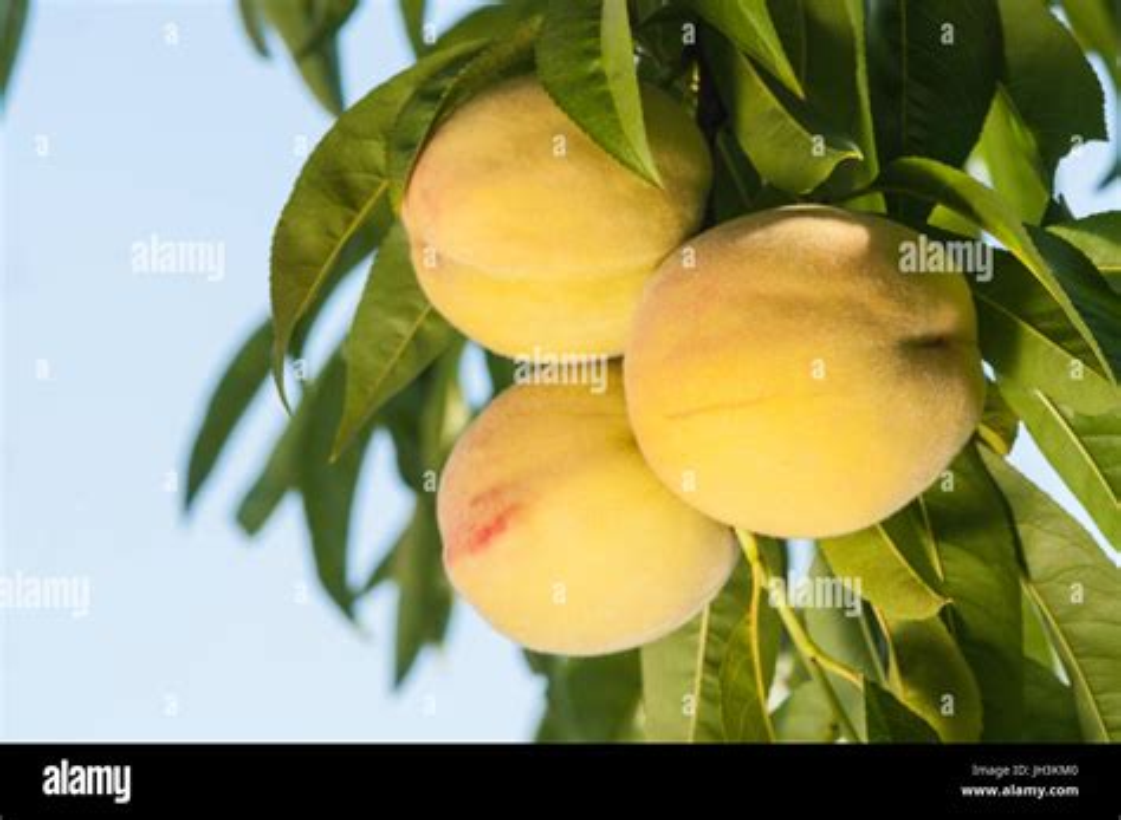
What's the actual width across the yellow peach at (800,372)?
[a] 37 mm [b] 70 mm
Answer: [b]
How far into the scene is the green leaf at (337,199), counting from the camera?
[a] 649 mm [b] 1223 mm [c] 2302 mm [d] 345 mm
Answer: [a]
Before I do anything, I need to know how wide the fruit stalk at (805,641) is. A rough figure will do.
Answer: 4 mm
